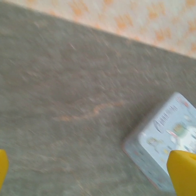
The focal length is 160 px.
Operator: I need to center on the blurry tin box at (177,139). Shift left or right?
Robot: I'm going with right.
Operator: What's the along-axis gap between the gripper tips and the blurry tin box at (177,139) in cm? Round it.
Robot: About 18 cm, forward only.
